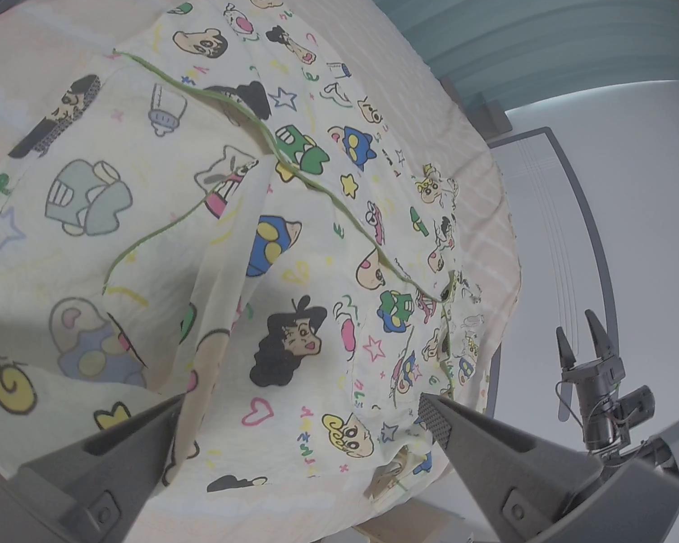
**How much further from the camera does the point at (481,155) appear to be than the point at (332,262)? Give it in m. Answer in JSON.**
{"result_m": 0.456}

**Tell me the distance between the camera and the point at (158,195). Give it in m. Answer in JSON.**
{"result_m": 0.101}

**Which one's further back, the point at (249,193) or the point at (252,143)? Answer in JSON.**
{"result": "point at (252,143)"}

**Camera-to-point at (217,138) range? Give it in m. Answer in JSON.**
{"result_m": 0.126}

